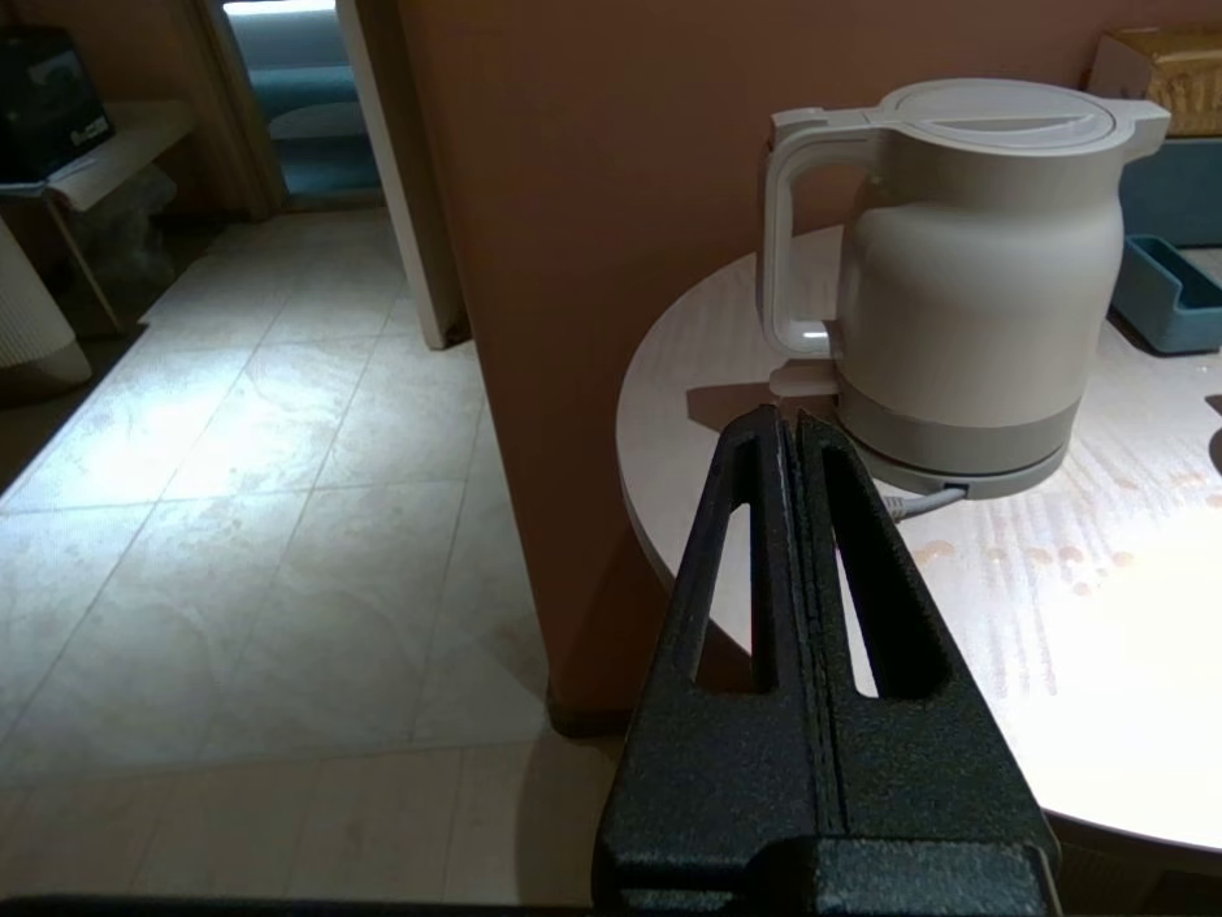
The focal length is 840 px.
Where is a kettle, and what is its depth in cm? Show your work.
Location: (982, 272)
Endpoints: (758, 262), (1104, 318)
Size in pixels = √((1104 - 758)² + (318 - 262)²) = 351 px
Physical size ≈ 17.6 cm
Distance = focal length × physical size / size in pixels = 840 × 17.6 / 351 = 42.1 cm
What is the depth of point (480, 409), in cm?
173.6
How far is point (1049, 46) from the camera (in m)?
0.69
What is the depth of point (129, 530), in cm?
145.6
